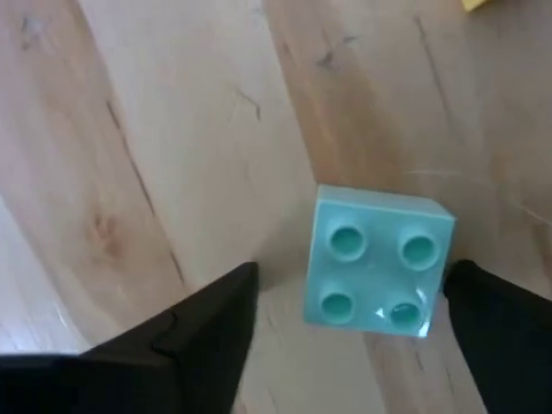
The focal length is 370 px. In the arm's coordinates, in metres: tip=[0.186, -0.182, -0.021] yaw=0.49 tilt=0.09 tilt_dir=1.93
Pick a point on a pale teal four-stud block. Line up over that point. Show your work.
Pale teal four-stud block: at (377, 262)
Where the gripper would land: (355, 275)
Offset right in the image: about 0.001 m
Offset up in the image: about 0.015 m
Image right, in the arm's axes = (cos(yaw), sin(yaw)) = (cos(0.49), sin(0.49)) = (0.882, 0.471)
Image up, in the arm's axes = (-sin(yaw), cos(yaw)) = (-0.471, 0.882)
Move = offset right * image right + offset up * image up = 0.001 * (0.882, 0.471) + 0.015 * (-0.471, 0.882) = (-0.006, 0.014) m
Target = tip + move = (0.186, -0.182) + (-0.006, 0.014) = (0.180, -0.168) m
Distance to move = sqrt((-0.006)^2 + 0.014^2) = 0.015 m
Already lined up (within 0.02 m)? 0.015 < 0.02, so yes
